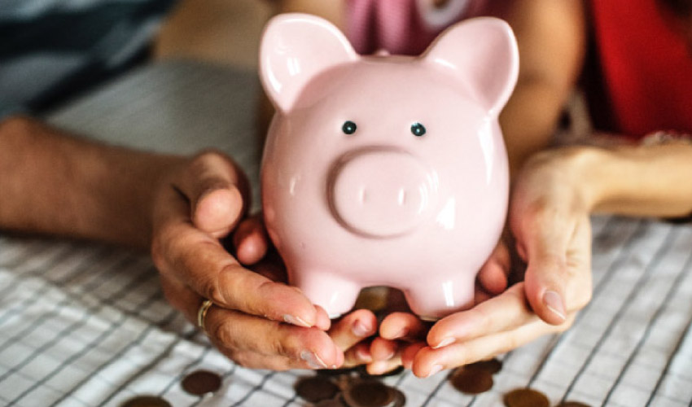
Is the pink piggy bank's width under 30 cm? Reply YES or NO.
YES
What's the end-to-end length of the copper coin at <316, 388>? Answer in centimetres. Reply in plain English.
Judging from the image, the copper coin at <316, 388> is about 2.1 cm long.
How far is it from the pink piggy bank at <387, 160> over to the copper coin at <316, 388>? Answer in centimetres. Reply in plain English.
In the real scene, the pink piggy bank at <387, 160> and the copper coin at <316, 388> are separated by 13.2 cm, point to point.
